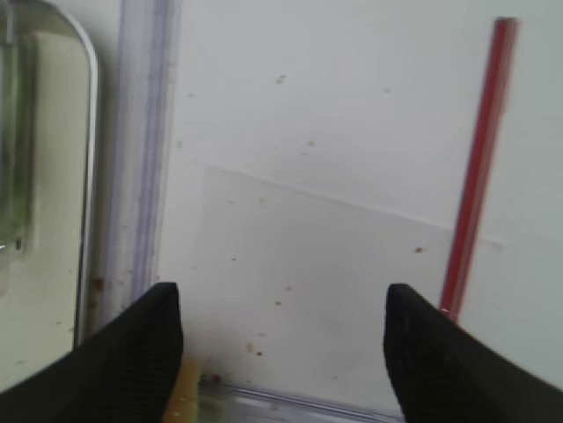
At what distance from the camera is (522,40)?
0.205m

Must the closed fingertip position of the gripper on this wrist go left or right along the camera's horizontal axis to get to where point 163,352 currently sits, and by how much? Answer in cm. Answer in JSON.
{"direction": "left", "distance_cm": 2.9}

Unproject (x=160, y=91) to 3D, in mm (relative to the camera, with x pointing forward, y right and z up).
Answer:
(220, -63, 54)

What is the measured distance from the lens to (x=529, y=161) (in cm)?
21.3

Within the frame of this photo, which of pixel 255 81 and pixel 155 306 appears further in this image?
pixel 255 81

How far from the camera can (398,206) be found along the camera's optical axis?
220 millimetres

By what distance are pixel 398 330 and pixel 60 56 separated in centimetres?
20.9

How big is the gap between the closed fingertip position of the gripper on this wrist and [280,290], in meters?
0.113

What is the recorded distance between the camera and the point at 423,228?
0.725 ft

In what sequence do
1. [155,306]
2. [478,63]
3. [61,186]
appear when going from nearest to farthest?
[155,306] → [478,63] → [61,186]

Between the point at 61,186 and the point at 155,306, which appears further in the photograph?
the point at 61,186

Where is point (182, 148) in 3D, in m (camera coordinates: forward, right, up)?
(0.223, -0.053, 0.026)

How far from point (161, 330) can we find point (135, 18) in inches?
6.75

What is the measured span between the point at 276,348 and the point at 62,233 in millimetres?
131

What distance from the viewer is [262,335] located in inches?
9.25

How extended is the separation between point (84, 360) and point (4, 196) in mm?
169

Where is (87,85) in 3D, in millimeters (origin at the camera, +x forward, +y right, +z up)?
(220, -100, 57)

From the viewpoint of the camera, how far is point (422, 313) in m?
0.098

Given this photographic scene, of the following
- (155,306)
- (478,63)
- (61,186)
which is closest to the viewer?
(155,306)

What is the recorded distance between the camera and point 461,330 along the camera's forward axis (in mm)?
92

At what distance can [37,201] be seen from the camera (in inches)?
9.11

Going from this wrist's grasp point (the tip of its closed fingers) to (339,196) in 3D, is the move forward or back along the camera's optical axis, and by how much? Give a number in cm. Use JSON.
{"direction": "forward", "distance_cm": 10.2}

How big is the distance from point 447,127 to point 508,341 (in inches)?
4.58

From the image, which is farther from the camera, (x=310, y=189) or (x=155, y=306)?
(x=310, y=189)

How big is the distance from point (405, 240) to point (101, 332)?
167 mm

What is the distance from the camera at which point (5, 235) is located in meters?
0.222

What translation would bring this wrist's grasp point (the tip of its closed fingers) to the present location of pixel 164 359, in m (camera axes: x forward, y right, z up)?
(-0.014, -0.029, -0.006)
